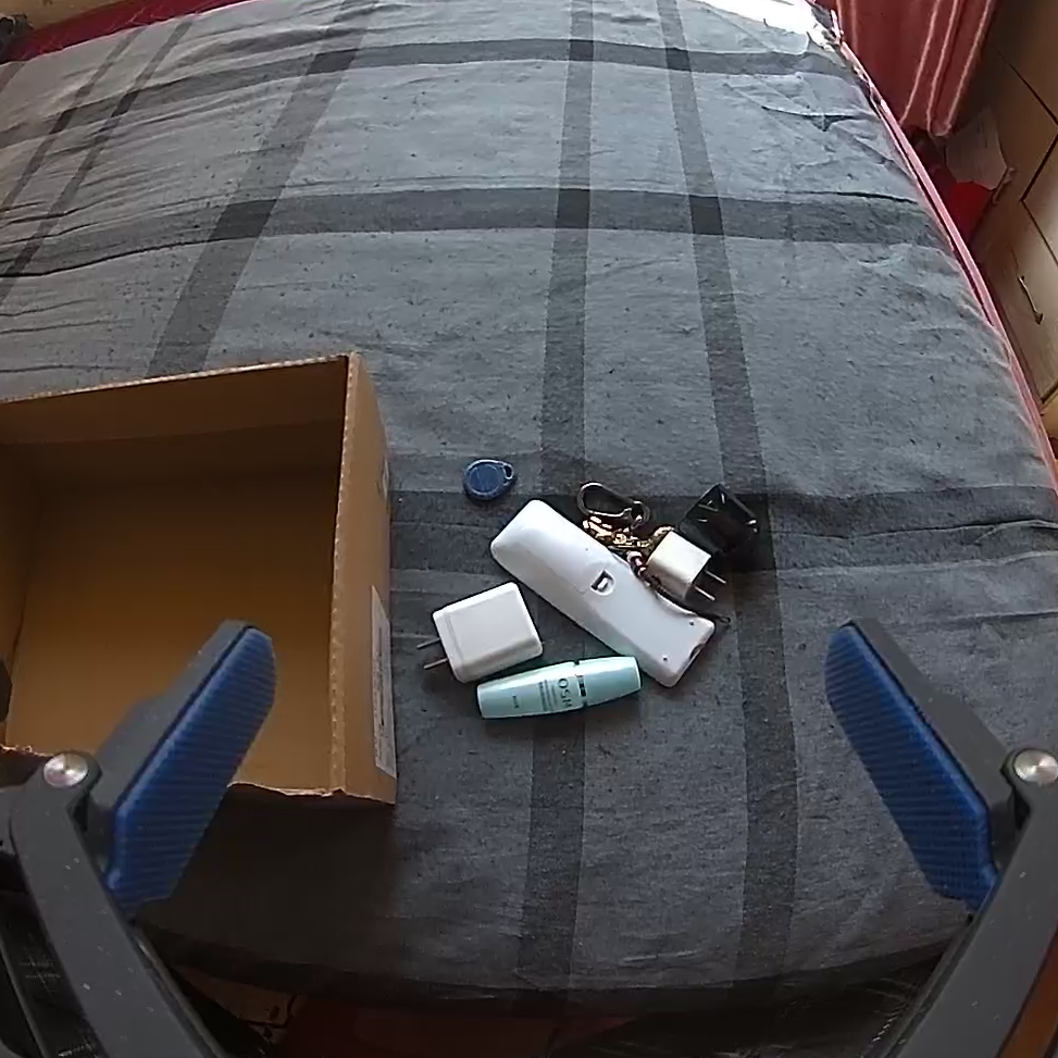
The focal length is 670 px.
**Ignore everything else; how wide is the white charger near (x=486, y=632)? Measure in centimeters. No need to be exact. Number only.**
5

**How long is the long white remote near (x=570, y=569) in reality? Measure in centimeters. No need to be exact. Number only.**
13

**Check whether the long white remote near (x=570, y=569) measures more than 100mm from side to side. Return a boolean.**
False

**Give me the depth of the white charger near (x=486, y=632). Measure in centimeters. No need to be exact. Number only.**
35

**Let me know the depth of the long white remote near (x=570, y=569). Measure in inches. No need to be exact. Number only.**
15

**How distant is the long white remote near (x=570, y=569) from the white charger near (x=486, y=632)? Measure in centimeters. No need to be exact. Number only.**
6

